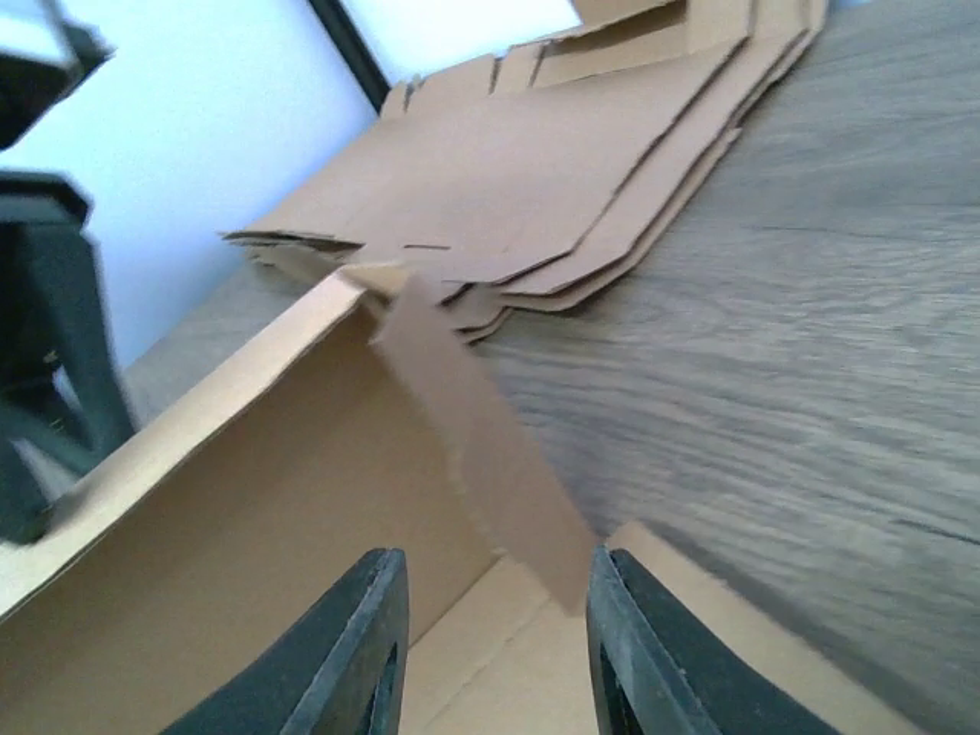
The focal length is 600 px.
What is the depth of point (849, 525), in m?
0.184
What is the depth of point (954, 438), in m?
0.187
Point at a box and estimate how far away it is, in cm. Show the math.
Location: (352, 435)
Edge pixels: (72, 501), (570, 501)
Span in the image = 570 - 72 = 498 px
Real span ~ 14.5 cm
Distance from the camera = focal length * real span / span in the image = 600 * 14.5 / 498 = 17.5 cm
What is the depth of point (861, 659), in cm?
15.9
